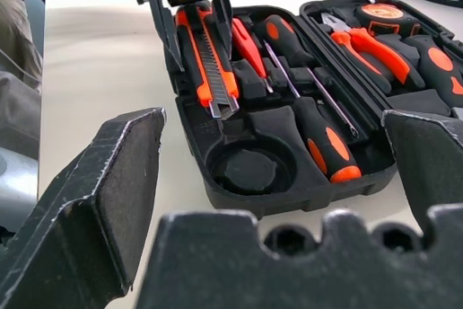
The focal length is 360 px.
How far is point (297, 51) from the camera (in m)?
0.326
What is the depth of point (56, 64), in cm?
32.9
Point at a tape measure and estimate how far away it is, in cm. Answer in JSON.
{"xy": [382, 19], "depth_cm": 38.0}
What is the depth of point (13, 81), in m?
0.731
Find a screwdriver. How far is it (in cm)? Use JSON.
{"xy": [332, 156], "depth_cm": 23.4}
